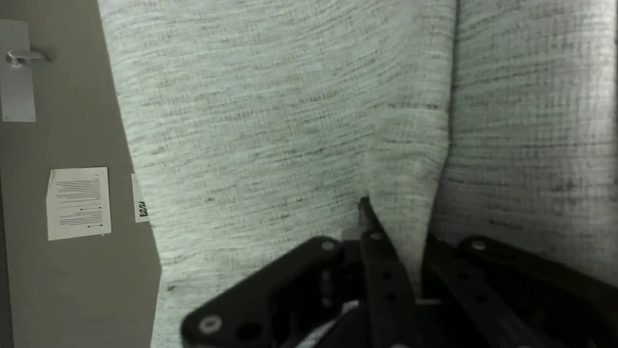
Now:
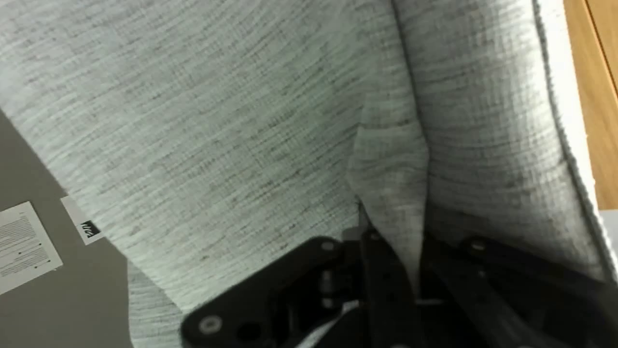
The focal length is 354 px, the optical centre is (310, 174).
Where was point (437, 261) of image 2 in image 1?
on the gripper
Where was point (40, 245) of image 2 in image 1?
[100, 209]
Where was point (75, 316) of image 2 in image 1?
[102, 284]
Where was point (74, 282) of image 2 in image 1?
[113, 252]
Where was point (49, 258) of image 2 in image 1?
[102, 223]
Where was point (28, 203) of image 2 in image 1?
[105, 168]
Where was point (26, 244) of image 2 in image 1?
[89, 203]
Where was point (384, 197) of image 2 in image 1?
moved
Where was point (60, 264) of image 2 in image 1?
[108, 231]
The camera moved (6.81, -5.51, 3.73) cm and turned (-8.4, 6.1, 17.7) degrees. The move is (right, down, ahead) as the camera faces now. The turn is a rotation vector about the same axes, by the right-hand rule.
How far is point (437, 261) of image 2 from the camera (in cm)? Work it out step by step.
Match in image 1: it moves with the camera, so can't triangulate
Estimated depth ~ 10.5 cm
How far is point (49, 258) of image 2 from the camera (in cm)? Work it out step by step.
Match in image 1: (102, 223)
Lens distortion: small
Without the rotation = (102, 223) rotated by (8.4, -6.1, -17.7) degrees = (73, 243)
Parallax in x = 73 - 49 = 24 px
Pixels from centre = 73 - 310 = -237 px
Depth = (focal length * move right - pixels from centre * move ahead) / parallax = (354 * 6.81 - (-237) * 3.73) / 24 = (2410.74 - (-884.01)) / 24 = 3294.75 / 24 = 137.3 cm
